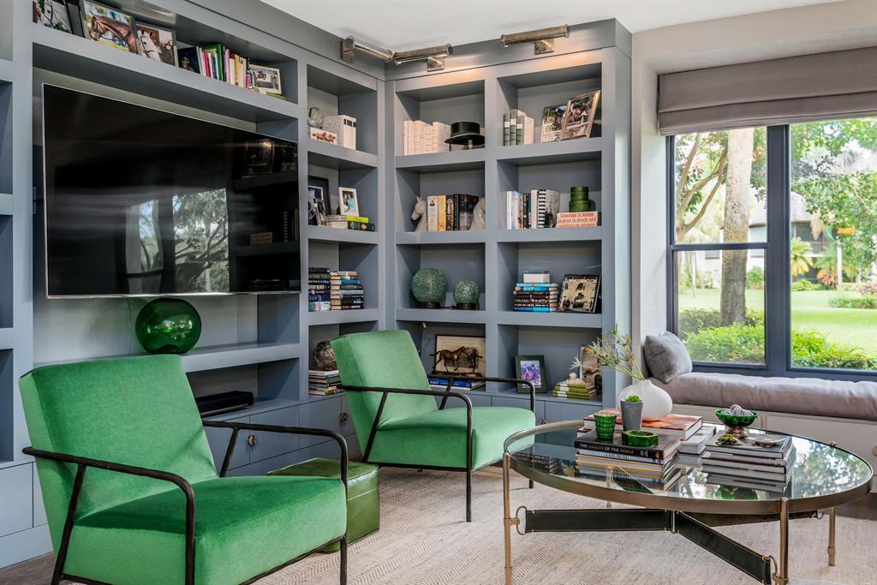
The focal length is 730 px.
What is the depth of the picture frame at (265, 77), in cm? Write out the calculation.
Edge pixels: (250, 79), (280, 79)
Physical size ~ 17.2 cm
Apparent size = 280 - 250 = 30 px
Distance = focal length * physical size / apparent size = 730 * 17.2 / 30 = 418.5 cm
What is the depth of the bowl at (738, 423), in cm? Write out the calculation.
Edge pixels: (715, 414), (757, 414)
Physical size ~ 15.3 cm
Apparent size = 757 - 715 = 42 px
Distance = focal length * physical size / apparent size = 730 * 15.3 / 42 = 265.9 cm
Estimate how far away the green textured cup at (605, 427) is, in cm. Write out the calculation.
Edge pixels: (605, 411), (605, 440)
Physical size ~ 10.3 cm
Apparent size = 440 - 411 = 29 px
Distance = focal length * physical size / apparent size = 730 * 10.3 / 29 = 259.3 cm
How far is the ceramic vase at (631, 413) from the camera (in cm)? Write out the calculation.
Edge pixels: (631, 396), (634, 430)
Physical size ~ 12.6 cm
Apparent size = sqrt((634 - 631)**2 + (430 - 396)**2) = 34 px
Distance = focal length * physical size / apparent size = 730 * 12.6 / 34 = 270.5 cm
